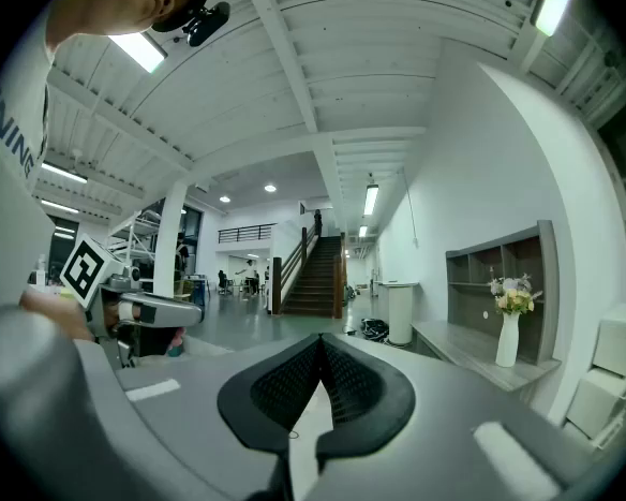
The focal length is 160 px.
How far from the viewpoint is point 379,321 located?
2.231 metres

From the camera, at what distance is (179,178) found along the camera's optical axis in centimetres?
215.2

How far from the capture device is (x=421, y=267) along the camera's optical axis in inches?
75.38

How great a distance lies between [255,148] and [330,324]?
9.493 ft

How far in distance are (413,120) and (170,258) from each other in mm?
3871

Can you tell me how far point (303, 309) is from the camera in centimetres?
343.0

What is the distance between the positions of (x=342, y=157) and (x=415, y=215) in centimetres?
137.2

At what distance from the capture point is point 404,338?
159.6 centimetres

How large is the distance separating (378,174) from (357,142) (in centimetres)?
89.7

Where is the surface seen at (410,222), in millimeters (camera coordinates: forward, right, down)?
(2295, 1526, -449)

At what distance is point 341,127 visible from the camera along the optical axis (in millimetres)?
1524

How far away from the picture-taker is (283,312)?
11.559 ft

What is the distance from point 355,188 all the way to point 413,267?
1.876m

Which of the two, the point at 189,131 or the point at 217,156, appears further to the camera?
the point at 217,156

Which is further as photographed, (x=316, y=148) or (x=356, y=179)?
(x=356, y=179)

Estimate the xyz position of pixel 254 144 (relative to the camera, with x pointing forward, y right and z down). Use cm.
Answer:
(179.3, -74.7, -134.3)

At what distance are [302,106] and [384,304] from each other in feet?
8.781

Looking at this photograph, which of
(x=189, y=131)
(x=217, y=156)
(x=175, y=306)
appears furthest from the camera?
(x=217, y=156)

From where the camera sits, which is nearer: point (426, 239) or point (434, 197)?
point (434, 197)

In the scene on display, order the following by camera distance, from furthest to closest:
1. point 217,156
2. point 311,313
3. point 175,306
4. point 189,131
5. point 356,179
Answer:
point 311,313, point 356,179, point 217,156, point 189,131, point 175,306

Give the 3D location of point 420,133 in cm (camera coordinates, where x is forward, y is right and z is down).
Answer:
(138.0, 119.5, -133.2)

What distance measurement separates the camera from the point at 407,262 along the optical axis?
2.484m

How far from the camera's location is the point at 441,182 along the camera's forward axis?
1269 millimetres
